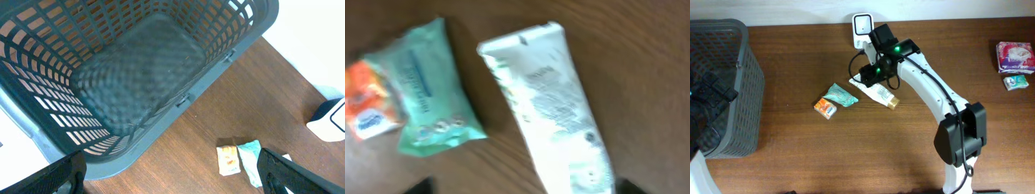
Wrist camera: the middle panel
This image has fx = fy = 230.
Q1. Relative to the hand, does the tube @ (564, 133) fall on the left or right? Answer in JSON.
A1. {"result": "right"}

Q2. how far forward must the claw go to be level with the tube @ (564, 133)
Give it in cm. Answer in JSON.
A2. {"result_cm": 9.5}

